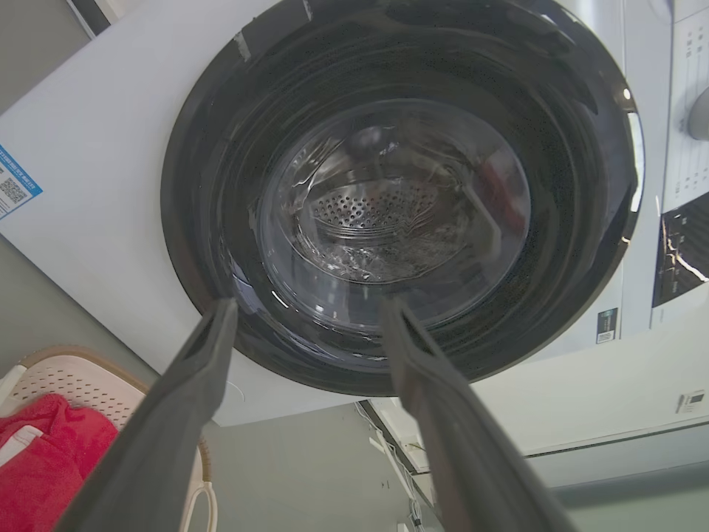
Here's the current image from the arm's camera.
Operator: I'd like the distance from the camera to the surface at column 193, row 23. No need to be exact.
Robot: Approximately 276mm.
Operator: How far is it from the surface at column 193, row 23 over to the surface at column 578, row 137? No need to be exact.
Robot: It's about 341mm.
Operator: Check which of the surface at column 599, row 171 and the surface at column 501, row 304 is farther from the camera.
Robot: I think the surface at column 501, row 304.
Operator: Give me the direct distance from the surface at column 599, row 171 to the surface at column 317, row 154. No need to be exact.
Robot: Around 258mm, point to point.
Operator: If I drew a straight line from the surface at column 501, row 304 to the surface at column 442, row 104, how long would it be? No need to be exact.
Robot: I get 246mm.
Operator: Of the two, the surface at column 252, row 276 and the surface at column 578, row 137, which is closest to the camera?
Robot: The surface at column 578, row 137 is in front.
